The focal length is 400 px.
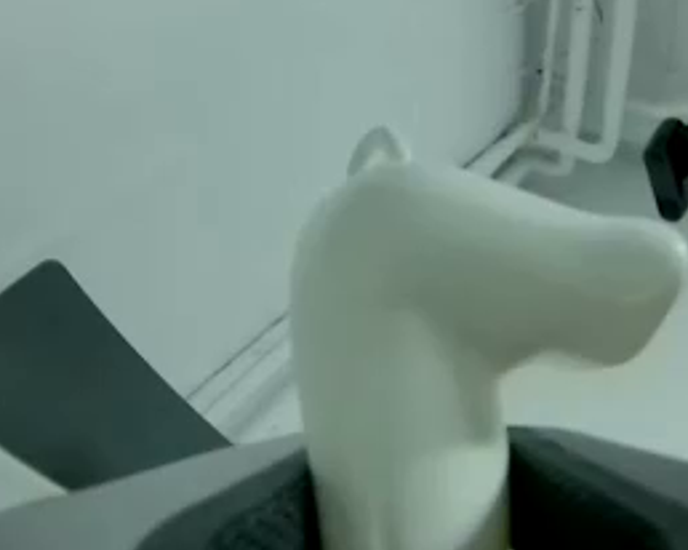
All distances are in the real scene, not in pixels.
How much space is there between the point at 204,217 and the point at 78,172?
270mm

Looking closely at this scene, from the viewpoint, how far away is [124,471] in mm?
610

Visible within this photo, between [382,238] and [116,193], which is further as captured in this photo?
[116,193]

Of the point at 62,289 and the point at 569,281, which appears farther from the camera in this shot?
the point at 62,289

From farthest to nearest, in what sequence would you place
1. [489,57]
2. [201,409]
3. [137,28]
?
[489,57]
[201,409]
[137,28]

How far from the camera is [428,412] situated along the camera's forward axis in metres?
0.085

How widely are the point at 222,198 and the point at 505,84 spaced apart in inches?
51.33

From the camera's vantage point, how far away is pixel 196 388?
1006mm

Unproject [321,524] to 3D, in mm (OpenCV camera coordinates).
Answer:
(-7, 61, 93)

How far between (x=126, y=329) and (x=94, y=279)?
136mm

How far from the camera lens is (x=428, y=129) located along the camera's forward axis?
4.139 feet

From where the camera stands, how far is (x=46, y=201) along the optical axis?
2.038 ft

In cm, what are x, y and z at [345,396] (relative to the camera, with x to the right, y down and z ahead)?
(0.0, 2.7, 8.9)

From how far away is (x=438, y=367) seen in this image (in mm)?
85

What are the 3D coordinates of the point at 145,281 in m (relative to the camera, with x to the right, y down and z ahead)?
(-0.410, 0.019, 0.814)

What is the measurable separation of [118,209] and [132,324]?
0.247 m

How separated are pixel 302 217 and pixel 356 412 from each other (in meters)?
0.978

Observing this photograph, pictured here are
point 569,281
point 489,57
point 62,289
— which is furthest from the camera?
point 489,57

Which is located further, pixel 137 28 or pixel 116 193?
pixel 116 193

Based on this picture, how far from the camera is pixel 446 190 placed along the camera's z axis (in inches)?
3.41

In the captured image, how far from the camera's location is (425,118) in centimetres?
123.2

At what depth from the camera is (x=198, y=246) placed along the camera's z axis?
86.9 cm

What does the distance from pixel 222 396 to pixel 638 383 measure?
1244mm
